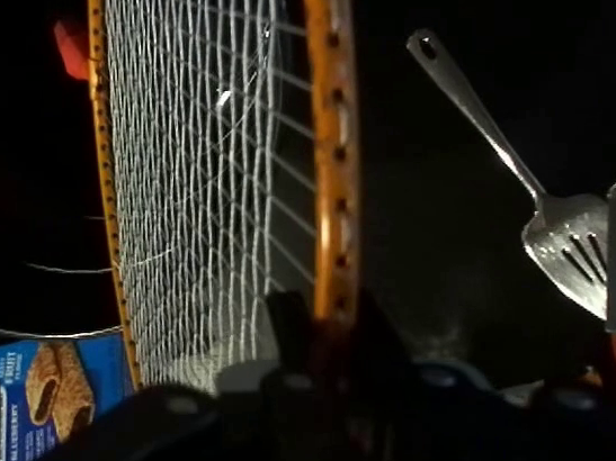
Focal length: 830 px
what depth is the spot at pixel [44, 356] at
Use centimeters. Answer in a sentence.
The spot at pixel [44, 356] appears at a camera distance of 72.7 centimeters.

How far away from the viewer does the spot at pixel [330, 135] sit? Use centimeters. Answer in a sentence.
The spot at pixel [330, 135] appears at a camera distance of 14.6 centimeters.

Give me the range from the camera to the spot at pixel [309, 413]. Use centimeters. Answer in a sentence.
The camera is separated from the spot at pixel [309, 413] by 11.8 centimeters.

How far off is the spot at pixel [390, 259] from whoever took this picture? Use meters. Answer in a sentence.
The z-distance from the camera to the spot at pixel [390, 259] is 0.692 meters.

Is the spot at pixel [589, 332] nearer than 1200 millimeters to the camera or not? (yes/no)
Yes.

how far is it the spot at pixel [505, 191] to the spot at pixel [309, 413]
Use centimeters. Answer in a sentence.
Between the spot at pixel [505, 191] and the spot at pixel [309, 413], the distance is 55.8 centimeters.

